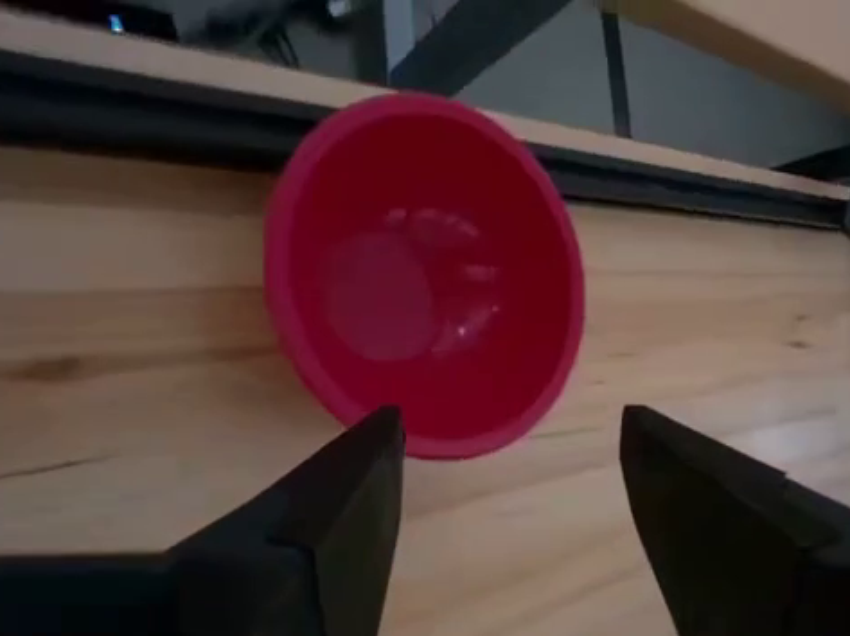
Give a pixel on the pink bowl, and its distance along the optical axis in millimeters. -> 425,270, 248 millimeters
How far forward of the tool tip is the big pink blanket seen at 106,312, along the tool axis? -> no big pink blanket visible
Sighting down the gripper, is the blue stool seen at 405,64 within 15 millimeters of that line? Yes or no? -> not in frame
